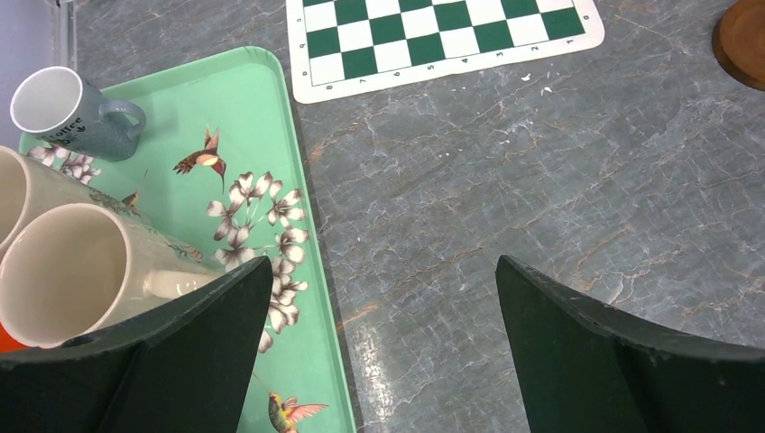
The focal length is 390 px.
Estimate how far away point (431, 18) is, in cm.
43.4
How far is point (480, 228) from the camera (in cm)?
36.6
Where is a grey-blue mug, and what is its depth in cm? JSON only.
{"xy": [71, 114], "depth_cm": 33.9}
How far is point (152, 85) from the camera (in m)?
0.440
